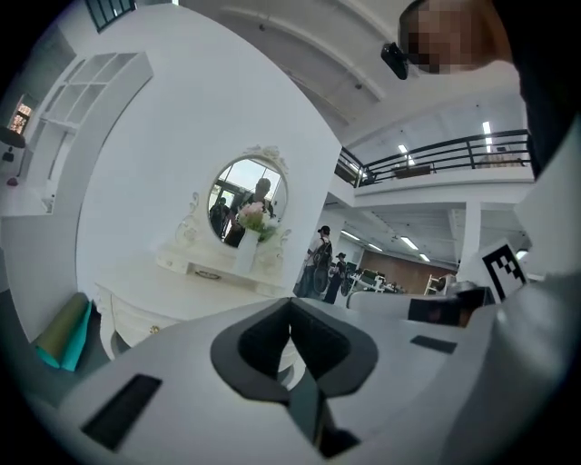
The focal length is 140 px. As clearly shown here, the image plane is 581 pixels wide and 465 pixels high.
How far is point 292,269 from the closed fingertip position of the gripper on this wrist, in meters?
0.835

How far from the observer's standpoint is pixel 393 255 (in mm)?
5019

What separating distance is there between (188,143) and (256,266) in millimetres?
830

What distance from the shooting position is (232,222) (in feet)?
2.444

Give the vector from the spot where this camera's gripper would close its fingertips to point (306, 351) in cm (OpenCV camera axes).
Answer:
(0.5, 3.4, -3.0)

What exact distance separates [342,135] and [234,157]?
4923 millimetres

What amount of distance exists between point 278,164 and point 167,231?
740mm

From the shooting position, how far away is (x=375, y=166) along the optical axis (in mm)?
3077

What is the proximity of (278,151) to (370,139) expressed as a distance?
403.5 centimetres

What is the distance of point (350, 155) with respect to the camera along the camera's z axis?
280.3 centimetres

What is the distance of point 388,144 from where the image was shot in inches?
127.23

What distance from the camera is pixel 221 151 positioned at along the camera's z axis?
66.3 cm

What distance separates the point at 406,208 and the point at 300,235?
2.153 metres

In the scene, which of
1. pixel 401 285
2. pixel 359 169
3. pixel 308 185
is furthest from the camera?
pixel 401 285

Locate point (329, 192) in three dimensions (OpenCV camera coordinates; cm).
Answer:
(83.5, -80.2, 269.2)

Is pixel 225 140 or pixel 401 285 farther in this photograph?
pixel 401 285

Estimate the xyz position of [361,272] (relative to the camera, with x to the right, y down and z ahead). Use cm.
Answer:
(283.5, 158.6, 481.5)

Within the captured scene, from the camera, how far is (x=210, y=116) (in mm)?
610

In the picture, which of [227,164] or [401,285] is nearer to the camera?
[227,164]

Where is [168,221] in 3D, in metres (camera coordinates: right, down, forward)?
(-0.646, -0.059, 0.599)

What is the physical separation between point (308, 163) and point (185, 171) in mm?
759

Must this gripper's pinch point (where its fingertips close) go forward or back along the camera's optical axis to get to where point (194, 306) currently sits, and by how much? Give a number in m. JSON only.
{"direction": "forward", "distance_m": 0.307}

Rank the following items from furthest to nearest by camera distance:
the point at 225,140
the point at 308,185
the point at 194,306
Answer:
the point at 308,185 → the point at 225,140 → the point at 194,306

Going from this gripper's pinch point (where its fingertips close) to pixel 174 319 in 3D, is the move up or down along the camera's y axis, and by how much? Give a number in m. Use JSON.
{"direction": "down", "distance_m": 0.225}

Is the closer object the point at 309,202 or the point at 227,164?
the point at 227,164

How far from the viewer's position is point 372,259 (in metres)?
5.283

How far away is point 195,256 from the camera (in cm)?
63.9
